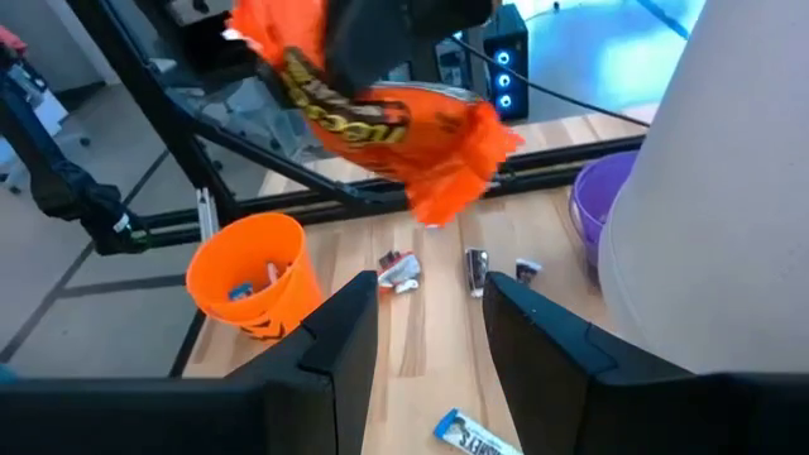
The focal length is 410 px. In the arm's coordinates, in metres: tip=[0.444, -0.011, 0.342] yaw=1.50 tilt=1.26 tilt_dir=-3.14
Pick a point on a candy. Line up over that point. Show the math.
Candy: pixel (381, 115)
Spot straight below the gripper: below the picture
Error right in the picture ≈ -0.005 m
Error up in the picture ≈ 0.015 m
Picture right, in the arm's axes = (cos(yaw), sin(yaw)) = (cos(1.50), sin(1.50)) = (0.071, 0.997)
Picture up, in the arm's axes = (-sin(yaw), cos(yaw)) = (-0.997, 0.071)
Move = error right × picture right + error up × picture up = -0.005 × (0.071, 0.997) + 0.015 × (-0.997, 0.071) = (-0.015, -0.004) m
New position = tip + move = (0.444, -0.011) + (-0.015, -0.004) = (0.429, -0.015) m
Distance to move = √((-0.015)² + (-0.004)²) = 0.016 m
Lined up to begin with (within 0.02 m)? 0.016 < 0.02, so yes
